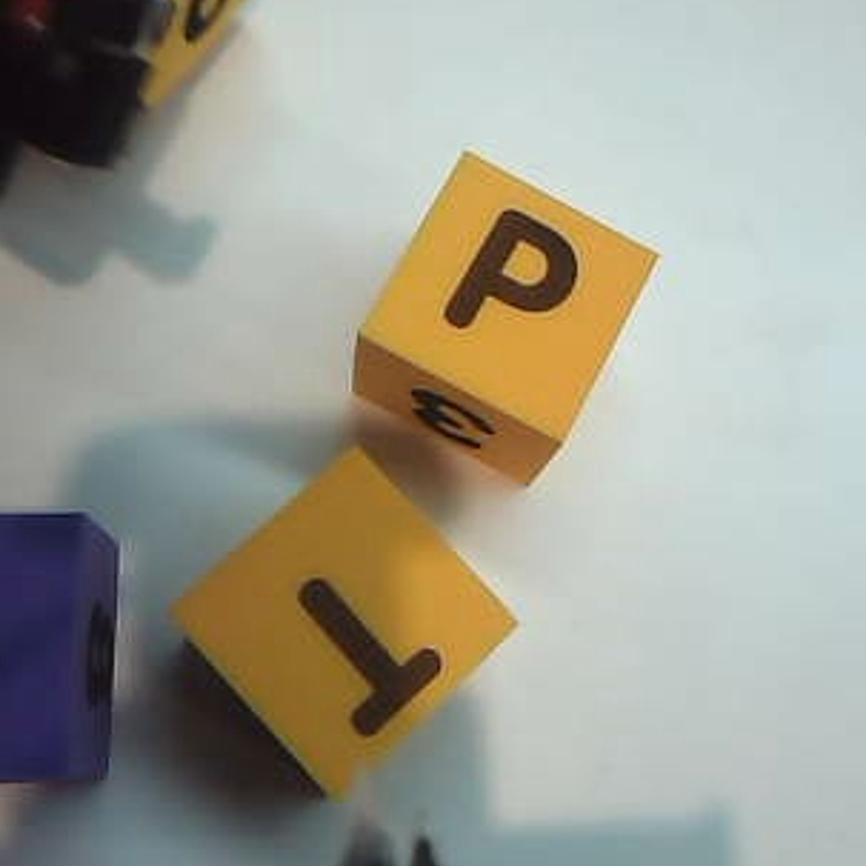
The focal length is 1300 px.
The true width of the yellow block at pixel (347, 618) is 4.9 centimeters.
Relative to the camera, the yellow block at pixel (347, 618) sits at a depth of 25.9 centimeters.
